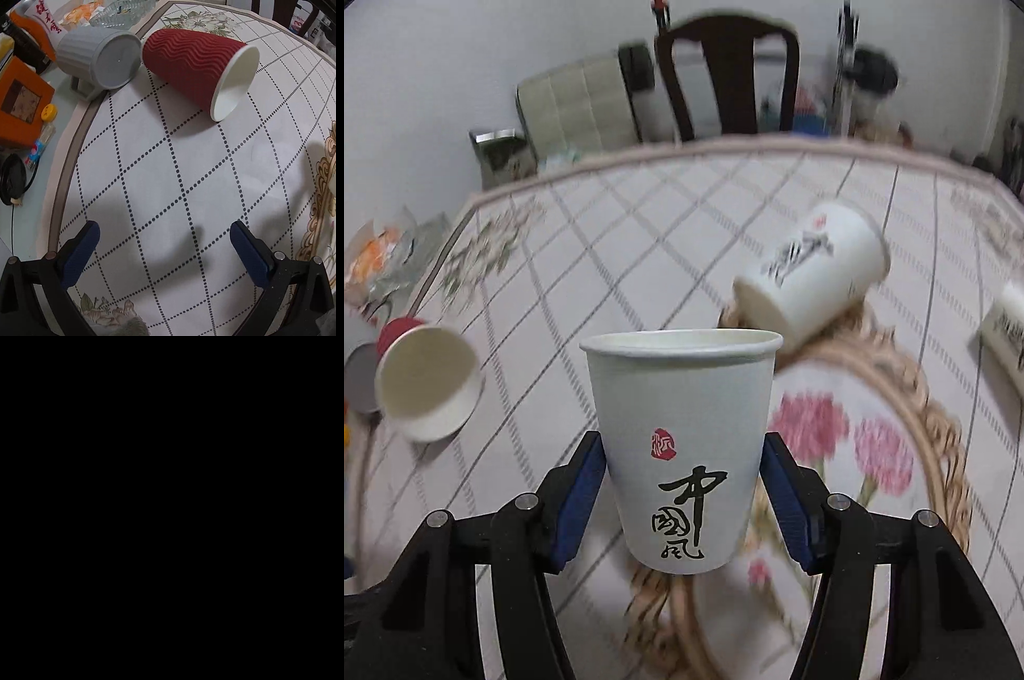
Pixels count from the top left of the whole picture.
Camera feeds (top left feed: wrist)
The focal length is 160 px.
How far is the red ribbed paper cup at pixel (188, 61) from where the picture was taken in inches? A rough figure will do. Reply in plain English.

Its depth is about 4 in.

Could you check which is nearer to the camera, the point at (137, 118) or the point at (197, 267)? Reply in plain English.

The closer one is the point at (197, 267).

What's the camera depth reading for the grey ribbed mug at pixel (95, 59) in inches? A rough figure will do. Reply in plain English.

Approximately 5 in.

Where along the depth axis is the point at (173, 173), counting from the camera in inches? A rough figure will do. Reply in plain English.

Close to 6 in.

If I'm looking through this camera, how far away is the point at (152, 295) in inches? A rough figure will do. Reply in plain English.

Around 5 in.

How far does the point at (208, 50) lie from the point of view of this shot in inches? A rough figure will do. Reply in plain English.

Around 4 in.

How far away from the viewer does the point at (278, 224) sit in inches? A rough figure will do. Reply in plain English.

I'd estimate 5 in.

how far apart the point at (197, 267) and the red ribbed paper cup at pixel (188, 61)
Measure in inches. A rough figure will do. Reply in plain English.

Roughly 8 in in a straight line.

